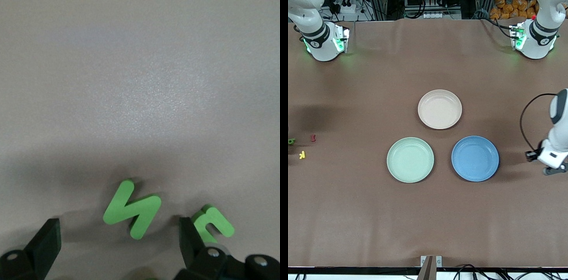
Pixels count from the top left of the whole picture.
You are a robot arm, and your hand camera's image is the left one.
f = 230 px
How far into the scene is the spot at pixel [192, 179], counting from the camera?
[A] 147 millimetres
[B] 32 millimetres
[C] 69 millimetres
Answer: A
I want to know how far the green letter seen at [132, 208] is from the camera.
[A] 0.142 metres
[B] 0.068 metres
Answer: A
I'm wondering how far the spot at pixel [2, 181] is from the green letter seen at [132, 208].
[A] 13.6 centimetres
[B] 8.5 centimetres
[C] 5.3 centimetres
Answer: B
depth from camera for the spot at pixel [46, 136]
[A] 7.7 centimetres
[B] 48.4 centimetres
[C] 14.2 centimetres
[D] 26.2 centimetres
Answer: C
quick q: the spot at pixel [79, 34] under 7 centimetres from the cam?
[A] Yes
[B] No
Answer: B
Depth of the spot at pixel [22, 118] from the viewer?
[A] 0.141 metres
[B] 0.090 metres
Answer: A
